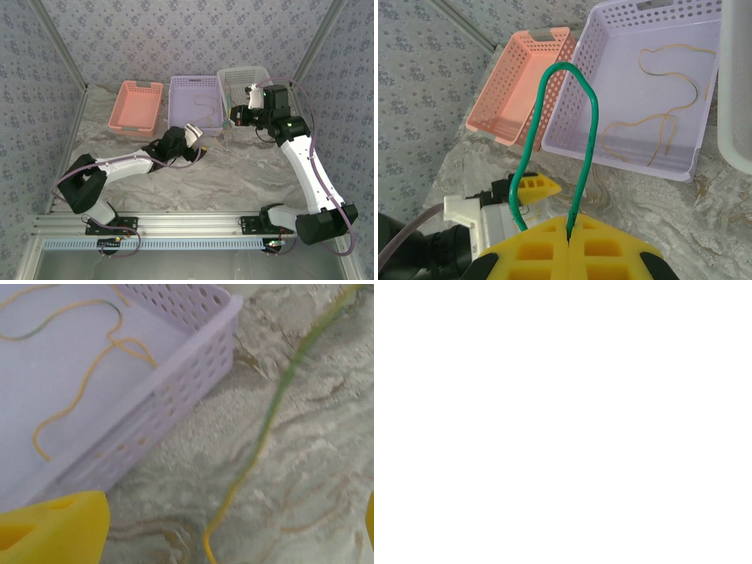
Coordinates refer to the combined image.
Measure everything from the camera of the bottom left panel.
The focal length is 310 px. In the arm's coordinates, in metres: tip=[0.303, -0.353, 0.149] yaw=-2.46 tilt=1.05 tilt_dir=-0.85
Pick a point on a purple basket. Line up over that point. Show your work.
Purple basket: pixel (189, 373)
Going straight down, the gripper lands at: (250, 560)
Gap right in the image: about -0.037 m
Gap up in the image: about 0.110 m
Image right, in the arm's axes = (cos(yaw), sin(yaw)) = (cos(-2.46), sin(-2.46)) = (-0.777, -0.630)
Image up, in the arm's axes = (-sin(yaw), cos(yaw)) = (0.630, -0.777)
Move = gap right * image right + gap up * image up = -0.037 * (-0.777, -0.630) + 0.110 * (0.630, -0.777) = (0.098, -0.062) m
Goal = tip + move = (0.303, -0.353) + (0.098, -0.062) = (0.401, -0.415) m
Distance to move = sqrt(0.098^2 + (-0.062)^2) = 0.116 m
Lined up already (within 0.02 m)? 0.116 >= 0.02, so no
